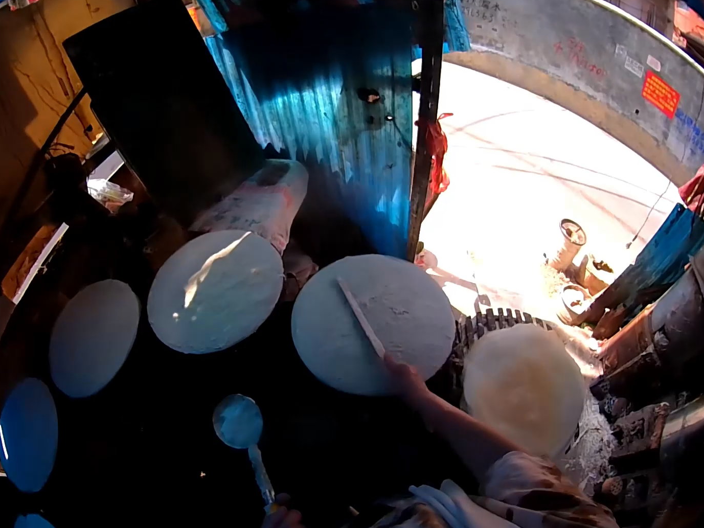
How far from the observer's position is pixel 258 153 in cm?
126.9

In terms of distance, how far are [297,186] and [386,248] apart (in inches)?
20.68

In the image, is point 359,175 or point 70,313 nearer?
point 70,313

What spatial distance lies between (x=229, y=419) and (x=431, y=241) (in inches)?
79.77

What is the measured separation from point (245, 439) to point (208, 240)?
565 mm

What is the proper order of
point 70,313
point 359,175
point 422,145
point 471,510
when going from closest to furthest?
point 471,510 → point 70,313 → point 422,145 → point 359,175

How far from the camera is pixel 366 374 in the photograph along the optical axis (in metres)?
0.61

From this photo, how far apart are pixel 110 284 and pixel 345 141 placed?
950mm

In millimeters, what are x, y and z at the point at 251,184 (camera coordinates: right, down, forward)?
(-391, -321, 1175)

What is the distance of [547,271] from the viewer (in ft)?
7.11

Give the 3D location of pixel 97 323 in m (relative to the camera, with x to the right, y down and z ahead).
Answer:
(-0.722, 0.163, 0.666)

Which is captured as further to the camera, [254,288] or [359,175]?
[359,175]

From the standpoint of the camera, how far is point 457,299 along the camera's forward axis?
1689 mm

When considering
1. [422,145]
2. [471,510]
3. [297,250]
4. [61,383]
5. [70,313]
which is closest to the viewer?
[471,510]

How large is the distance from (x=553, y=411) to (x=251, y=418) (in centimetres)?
72.2

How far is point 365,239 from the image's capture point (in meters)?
1.50

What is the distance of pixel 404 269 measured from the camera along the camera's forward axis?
821mm

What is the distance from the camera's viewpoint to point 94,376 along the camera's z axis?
1.884 feet

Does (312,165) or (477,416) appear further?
(312,165)

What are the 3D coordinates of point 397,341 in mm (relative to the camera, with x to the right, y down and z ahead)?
(102, 168, 672)

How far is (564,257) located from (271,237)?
217.6 centimetres

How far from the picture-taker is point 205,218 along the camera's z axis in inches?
44.02

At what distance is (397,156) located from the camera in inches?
44.15
